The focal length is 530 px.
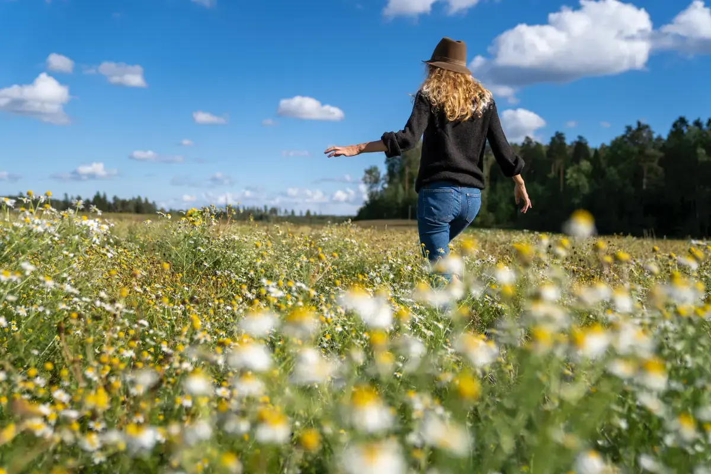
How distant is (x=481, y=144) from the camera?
4789mm

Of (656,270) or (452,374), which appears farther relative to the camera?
(656,270)

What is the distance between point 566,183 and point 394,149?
49.1 m

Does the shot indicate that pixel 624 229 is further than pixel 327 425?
Yes

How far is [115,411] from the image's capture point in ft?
7.65

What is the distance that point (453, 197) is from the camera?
454 cm

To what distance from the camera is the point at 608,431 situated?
248 centimetres

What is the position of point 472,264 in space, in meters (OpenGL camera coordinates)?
(1.16, -0.27, -5.29)

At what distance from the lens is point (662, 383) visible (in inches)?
80.2

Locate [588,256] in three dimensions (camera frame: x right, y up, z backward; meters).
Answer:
(3.19, -0.26, -7.29)

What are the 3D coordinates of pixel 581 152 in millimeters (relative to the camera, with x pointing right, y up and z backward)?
(23019, 8598, -54156)

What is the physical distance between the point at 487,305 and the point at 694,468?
8.66ft

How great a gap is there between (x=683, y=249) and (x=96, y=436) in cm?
1007

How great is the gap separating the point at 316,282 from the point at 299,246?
147 cm

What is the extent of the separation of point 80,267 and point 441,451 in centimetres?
395

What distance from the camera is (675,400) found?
86.0 inches

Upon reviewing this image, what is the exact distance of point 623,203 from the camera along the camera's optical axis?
127ft

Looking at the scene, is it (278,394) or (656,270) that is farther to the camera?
(656,270)

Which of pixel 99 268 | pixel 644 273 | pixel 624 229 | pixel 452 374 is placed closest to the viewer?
pixel 452 374

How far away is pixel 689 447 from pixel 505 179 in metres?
61.3

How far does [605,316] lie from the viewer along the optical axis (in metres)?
3.23

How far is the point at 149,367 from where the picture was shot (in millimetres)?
2826

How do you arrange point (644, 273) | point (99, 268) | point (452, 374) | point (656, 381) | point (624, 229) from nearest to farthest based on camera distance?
point (656, 381) < point (452, 374) < point (99, 268) < point (644, 273) < point (624, 229)
